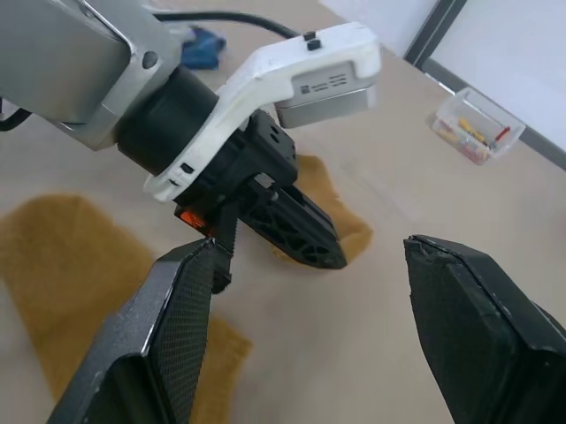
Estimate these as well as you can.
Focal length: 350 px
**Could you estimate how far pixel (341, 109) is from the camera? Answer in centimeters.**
About 14.8 centimeters from the camera.

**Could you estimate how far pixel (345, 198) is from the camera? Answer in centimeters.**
About 30.8 centimeters from the camera.

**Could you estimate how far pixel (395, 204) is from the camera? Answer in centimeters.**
About 33.0 centimeters from the camera.

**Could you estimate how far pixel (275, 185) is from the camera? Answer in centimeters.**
About 17.3 centimeters from the camera.

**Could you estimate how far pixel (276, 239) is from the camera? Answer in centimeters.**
About 19.3 centimeters from the camera.

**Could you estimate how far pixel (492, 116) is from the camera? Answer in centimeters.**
About 49.6 centimeters from the camera.

